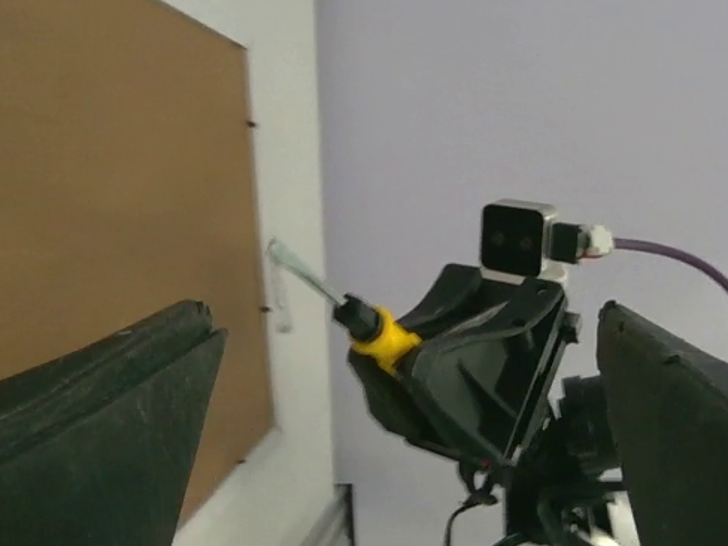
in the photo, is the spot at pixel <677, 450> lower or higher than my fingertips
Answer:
Lower
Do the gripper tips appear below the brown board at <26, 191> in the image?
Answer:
Yes
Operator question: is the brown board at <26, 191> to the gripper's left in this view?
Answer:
Yes
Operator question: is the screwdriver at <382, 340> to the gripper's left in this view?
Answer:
Yes
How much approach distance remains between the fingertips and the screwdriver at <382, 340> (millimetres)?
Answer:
43 millimetres
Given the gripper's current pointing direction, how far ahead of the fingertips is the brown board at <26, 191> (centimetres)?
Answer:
10.0 centimetres
